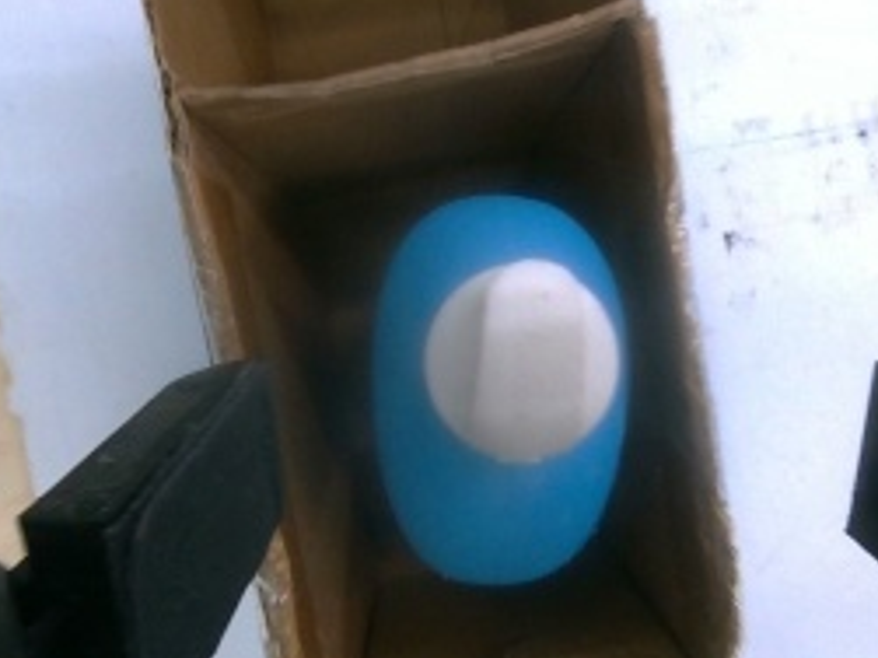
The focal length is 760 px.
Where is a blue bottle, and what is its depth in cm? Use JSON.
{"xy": [501, 407], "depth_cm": 12.6}
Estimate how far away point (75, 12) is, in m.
0.30
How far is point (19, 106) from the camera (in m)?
0.30
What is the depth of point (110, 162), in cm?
30.7
